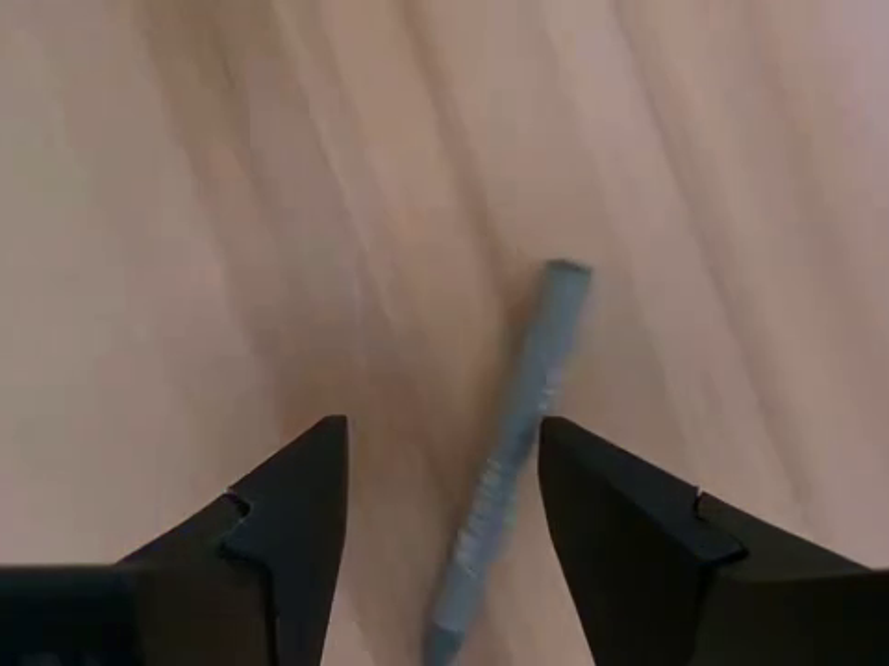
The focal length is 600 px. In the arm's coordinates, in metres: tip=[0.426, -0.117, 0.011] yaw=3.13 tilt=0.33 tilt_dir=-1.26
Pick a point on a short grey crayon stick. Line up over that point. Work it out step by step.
Short grey crayon stick: pixel (513, 439)
Where the gripper would land: (449, 427)
Error right in the picture ~ 0.013 m
Error up in the picture ~ -0.002 m
Picture right, in the arm's axes = (cos(yaw), sin(yaw)) = (cos(3.13), sin(3.13)) = (-1.000, 0.012)
Picture up, in the arm's axes = (-sin(yaw), cos(yaw)) = (-0.012, -1.000)
Move = error right * picture right + error up * picture up = 0.013 * (-1.000, 0.012) + (-0.002) * (-0.012, -1.000) = (-0.013, 0.002) m
Target = tip + move = (0.426, -0.117) + (-0.013, 0.002) = (0.413, -0.115) m
Distance to move = sqrt((-0.013)**2 + 0.002**2) = 0.013 m
Already lined up (within 0.02 m)? 0.013 < 0.02, so yes
